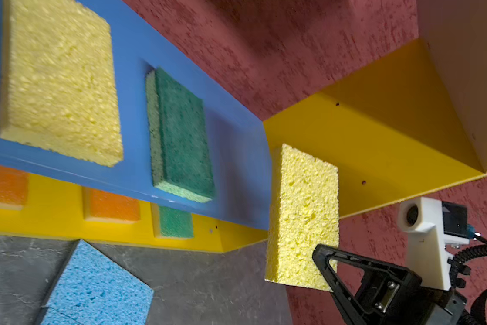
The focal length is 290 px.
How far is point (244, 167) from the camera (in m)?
0.423
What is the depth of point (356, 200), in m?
0.431
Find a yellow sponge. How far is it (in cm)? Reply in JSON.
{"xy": [59, 101], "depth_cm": 18.8}
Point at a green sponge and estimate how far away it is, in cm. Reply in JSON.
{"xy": [180, 163], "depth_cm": 26.7}
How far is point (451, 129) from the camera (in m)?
0.374
